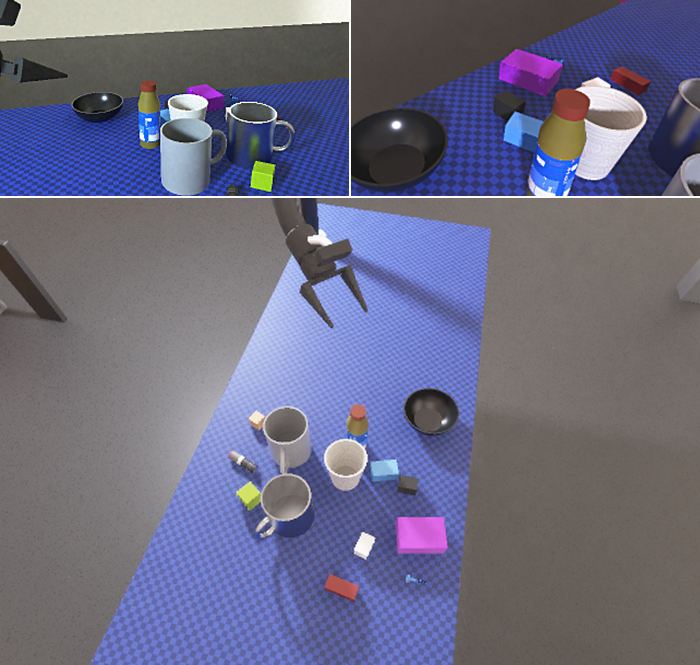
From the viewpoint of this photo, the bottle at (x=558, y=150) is 28.5 centimetres away.
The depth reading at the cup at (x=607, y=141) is 33.3 centimetres.
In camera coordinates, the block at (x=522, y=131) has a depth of 39.4 centimetres.
